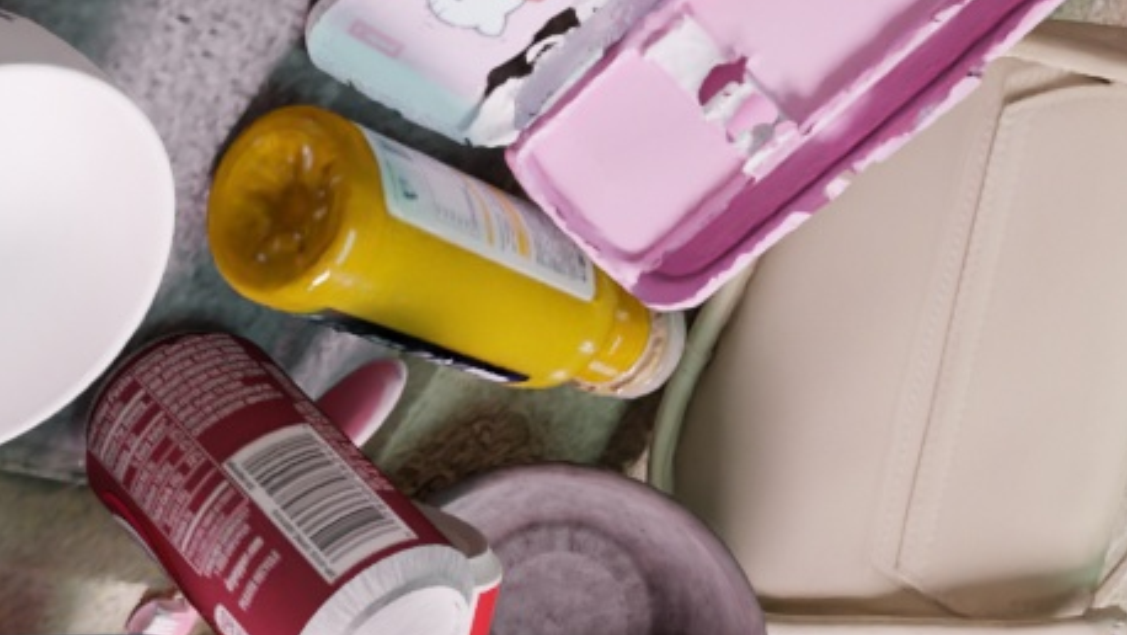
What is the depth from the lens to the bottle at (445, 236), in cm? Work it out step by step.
Edge pixels: (212, 178), (683, 338)
Actual size across the line of sight ≈ 14.5 cm
Apparent size = √((683 − 212)² + (338 − 178)²) = 497 px
Focal length ≈ 2260 px
Distance = focal length × actual size / apparent size = 2260 × 14.5 / 497 = 65.9 cm
